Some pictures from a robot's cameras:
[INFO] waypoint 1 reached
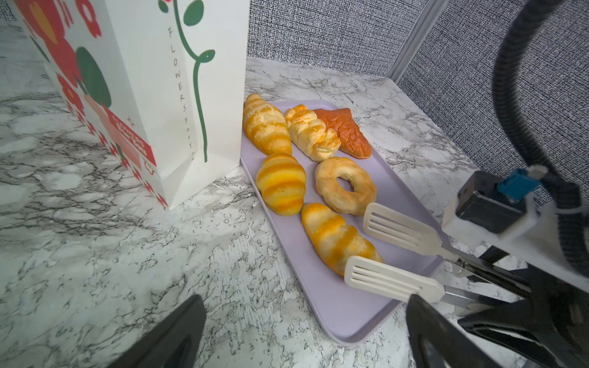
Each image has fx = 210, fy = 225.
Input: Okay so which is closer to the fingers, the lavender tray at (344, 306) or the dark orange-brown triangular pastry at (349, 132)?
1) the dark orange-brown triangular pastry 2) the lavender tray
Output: 2)
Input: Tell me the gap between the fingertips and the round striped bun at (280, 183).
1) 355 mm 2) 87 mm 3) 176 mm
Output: 3)
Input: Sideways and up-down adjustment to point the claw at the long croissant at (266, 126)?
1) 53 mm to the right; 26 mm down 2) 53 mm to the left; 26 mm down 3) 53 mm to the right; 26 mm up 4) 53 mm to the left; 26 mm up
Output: 4)
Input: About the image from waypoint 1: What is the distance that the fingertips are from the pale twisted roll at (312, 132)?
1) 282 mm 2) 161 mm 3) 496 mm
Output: 1)
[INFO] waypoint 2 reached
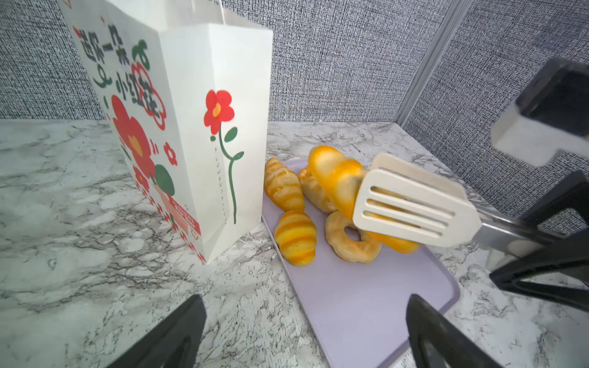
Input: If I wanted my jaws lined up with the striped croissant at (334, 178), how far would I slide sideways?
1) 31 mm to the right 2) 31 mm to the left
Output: 1)
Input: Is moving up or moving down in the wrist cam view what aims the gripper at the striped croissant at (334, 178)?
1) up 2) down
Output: 1)
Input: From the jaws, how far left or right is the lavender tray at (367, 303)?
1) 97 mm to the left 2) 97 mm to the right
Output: 2)
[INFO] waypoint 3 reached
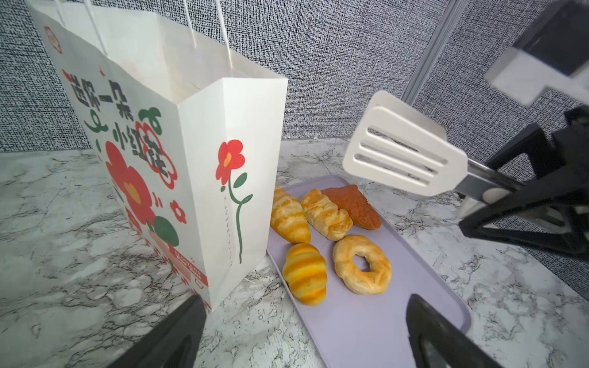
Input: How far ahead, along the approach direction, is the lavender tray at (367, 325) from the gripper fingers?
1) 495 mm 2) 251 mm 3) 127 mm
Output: 3)
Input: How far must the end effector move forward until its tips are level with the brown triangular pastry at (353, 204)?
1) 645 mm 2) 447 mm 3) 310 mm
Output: 3)
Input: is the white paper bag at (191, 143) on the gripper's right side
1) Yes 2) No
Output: 2)
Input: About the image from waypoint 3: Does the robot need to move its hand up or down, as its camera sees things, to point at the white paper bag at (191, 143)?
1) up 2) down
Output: 1)
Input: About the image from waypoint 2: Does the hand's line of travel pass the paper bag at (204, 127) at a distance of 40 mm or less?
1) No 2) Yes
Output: 1)
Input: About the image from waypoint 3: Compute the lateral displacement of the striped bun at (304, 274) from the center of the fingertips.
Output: 4 mm to the right
